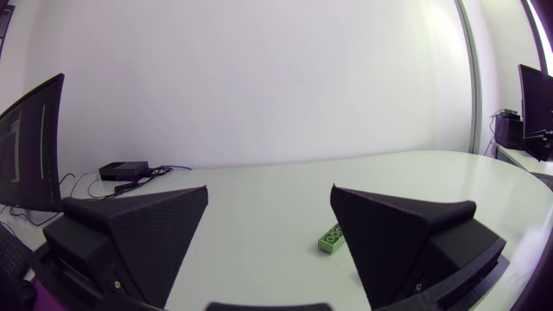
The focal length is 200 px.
pixel 253,218 camera distance (mm) = 420
depth offset pixel 232,185 relative to the lime brick located at 331,238 (mm) = 319
pixel 346,134 ↔ the lime brick located at 331,238 distance (mm) = 579
pixel 309,43 observed depth (mm) = 719
line length pixel 232,185 to pixel 309,43 (mm) = 618
pixel 346,134 distance from viewpoint (mm) = 795
